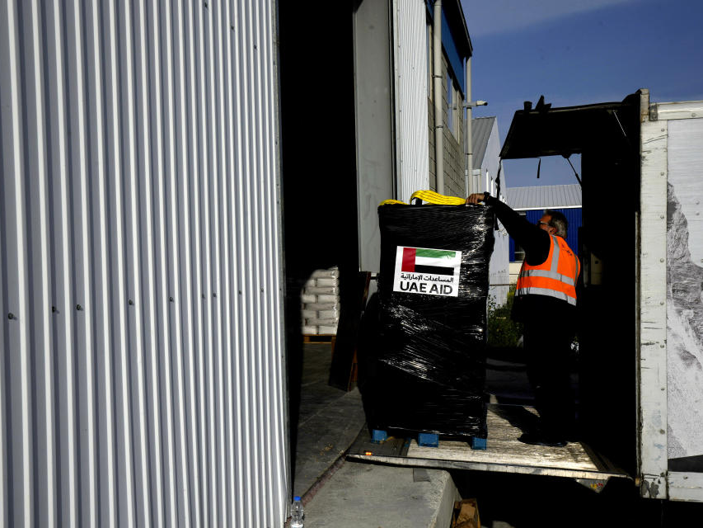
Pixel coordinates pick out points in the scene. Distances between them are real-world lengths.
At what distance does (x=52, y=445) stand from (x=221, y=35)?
2.07m

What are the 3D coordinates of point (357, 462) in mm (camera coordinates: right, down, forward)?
(45, 1522, 4543)

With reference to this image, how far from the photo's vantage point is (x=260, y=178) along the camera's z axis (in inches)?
131

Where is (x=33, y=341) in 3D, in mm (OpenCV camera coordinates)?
(-942, 228, 1761)

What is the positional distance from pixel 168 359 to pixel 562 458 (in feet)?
10.4

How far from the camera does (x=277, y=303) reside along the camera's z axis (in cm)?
349

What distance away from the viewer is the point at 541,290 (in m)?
4.87

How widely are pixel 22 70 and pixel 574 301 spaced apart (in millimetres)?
4275

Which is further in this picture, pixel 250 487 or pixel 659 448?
pixel 659 448

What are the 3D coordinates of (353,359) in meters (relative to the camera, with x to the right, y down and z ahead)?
(0.03, 1.12, 6.95)

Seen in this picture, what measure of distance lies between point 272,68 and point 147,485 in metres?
2.40

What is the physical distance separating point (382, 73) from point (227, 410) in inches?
203

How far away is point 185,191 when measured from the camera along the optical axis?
8.43 feet

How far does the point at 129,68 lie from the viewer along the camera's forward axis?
2.24 metres

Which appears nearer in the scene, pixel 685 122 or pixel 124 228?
pixel 124 228

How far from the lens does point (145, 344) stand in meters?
2.31

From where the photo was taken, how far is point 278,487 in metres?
3.36

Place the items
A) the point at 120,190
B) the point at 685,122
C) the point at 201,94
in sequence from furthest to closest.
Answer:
the point at 685,122
the point at 201,94
the point at 120,190

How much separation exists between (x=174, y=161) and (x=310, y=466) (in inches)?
106

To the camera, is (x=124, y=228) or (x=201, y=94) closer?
(x=124, y=228)

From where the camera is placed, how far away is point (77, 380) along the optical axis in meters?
1.95

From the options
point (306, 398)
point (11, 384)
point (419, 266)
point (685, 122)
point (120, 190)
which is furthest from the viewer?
point (306, 398)

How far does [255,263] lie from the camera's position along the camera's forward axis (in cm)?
321
